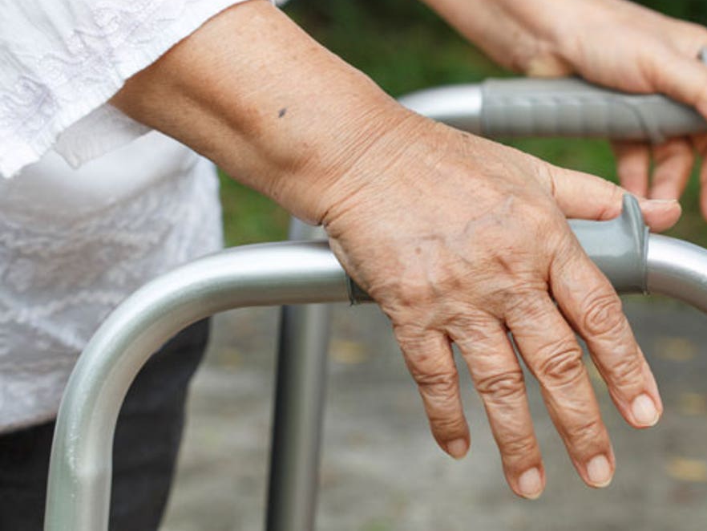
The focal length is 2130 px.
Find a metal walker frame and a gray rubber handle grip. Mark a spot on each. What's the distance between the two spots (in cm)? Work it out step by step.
Metal walker frame: at (624, 261), depth ≈ 98.9 cm
Gray rubber handle grip: at (601, 249), depth ≈ 99.3 cm
Offset in the image plane ≈ 1.2 cm
Depth offset = 99.3 − 98.9 = 0.4 cm
Distance = √(offset in the image plane² + depth offset²) = √(1.2² + 0.4²) = 1.3 cm
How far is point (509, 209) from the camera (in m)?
0.978
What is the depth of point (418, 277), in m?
0.970
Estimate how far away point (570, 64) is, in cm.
139.2
